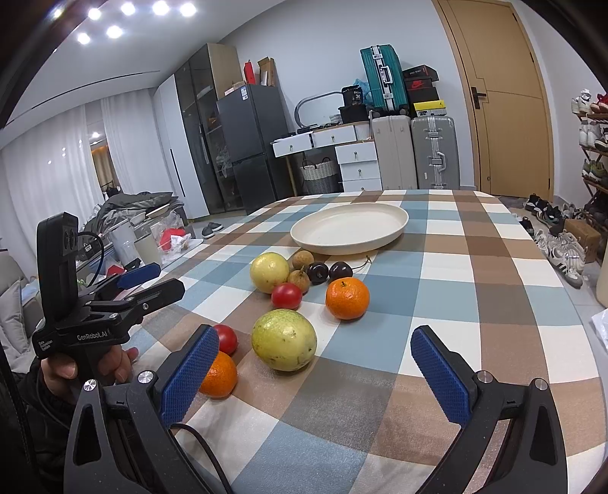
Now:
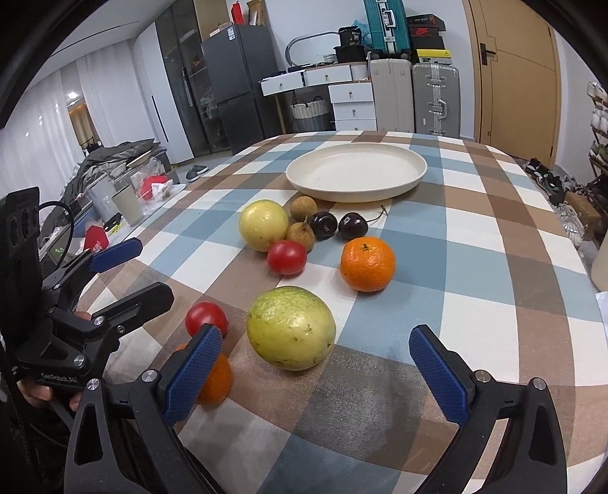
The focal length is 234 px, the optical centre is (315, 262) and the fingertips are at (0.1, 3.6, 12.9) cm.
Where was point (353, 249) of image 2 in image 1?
[335, 286]
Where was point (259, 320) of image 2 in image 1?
[260, 328]
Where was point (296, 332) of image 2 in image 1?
[284, 335]
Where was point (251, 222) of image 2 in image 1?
[259, 269]
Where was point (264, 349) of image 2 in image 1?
[262, 350]
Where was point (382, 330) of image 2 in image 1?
[357, 346]
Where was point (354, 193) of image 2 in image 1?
[345, 246]
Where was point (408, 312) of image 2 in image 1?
[381, 333]
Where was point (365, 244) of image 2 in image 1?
[343, 282]
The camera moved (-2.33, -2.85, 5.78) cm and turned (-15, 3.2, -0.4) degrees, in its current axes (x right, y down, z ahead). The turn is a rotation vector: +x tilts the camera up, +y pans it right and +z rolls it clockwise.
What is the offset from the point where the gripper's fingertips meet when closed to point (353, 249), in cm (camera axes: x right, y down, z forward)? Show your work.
In image 1: (335, 286)
Lens distortion: small
Corrected for the turn = (335, 286) rotated by (15, -3.2, 0.4) degrees = (322, 224)
Parallax in x = 322 − 353 = -31 px
Pixels from centre = 322 − 315 = 7 px
Depth = (focal length × move right − pixels from centre × move ahead) / parallax = (234 × (-2.33) − 7 × 5.78) / (-31) = (-545.22 − 40.46) / (-31) = -585.68 / (-31) = 18.9 cm
Right of the camera = (x − centre x) × depth / focal length = (353 − 315) × 18.9 / 234 = 3.1 cm
Down from the camera = (y − centre y) × depth / focal length = (249 − 262) × 18.9 / 234 = -1.1 cm
From the fingertips = (right, down, depth) − fingertips = (3.1, -1.1, 18.9) − (0.1, 3.6, 12.9) = (3.0, -4.7, 6.0) cm
Between the fingers? no
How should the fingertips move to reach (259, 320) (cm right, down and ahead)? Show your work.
In image 1: (260, 328)
Lens distortion: small
Corrected for the turn = (260, 328) rotated by (15, -3.2, 0.4) degrees = (248, 265)
Parallax in y = 265 − 320 = -55 px
Pixels from centre = 265 − 262 = 3 px
Depth = (focal length × move down − pixels from centre × move ahead) / parallax = (234 × (-2.85) − 3 × 5.78) / (-55) = (-666.9 − 17.34) / (-55) = -684.24 / (-55) = 12.4 cm
Right of the camera ≈ -3.1 cm
Down from the camera ≈ 3.2 cm
From the fingertips = (right, down, depth) − fingertips = (-3.1, 3.2, 12.4) − (0.1, 3.6, 12.9) = (-3.2, -0.4, -0.5) cm
Between the fingers? maybe
